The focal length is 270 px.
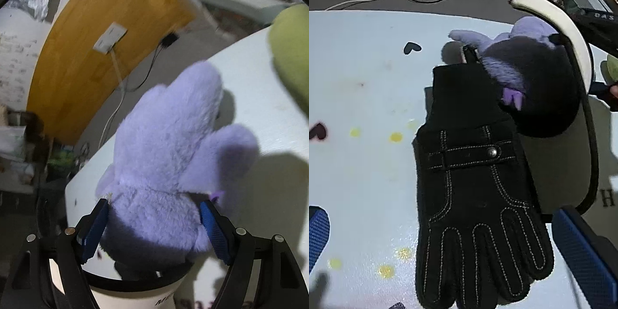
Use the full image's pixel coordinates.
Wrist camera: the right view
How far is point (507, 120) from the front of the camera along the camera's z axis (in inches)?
11.48

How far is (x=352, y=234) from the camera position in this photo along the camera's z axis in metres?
0.25

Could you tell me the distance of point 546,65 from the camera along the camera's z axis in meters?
0.28

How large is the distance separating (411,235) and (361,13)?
1.298ft

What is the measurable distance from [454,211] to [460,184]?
0.03 meters

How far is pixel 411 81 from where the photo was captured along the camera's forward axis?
35.7 cm

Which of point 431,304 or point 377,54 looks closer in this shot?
point 431,304

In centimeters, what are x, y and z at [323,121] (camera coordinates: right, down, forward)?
(-17.6, -3.9, 30.2)

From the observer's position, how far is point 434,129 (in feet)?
0.95

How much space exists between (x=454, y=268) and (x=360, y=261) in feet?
0.31

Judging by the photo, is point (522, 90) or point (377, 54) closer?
point (522, 90)

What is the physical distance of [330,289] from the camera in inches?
8.60

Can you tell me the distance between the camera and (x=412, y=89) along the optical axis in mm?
351

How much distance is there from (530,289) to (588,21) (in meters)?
0.28

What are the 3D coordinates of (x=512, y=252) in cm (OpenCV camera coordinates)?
(4.8, 9.4, 24.4)

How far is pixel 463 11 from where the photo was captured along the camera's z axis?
0.79 meters

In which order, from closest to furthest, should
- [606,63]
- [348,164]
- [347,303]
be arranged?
[347,303], [348,164], [606,63]

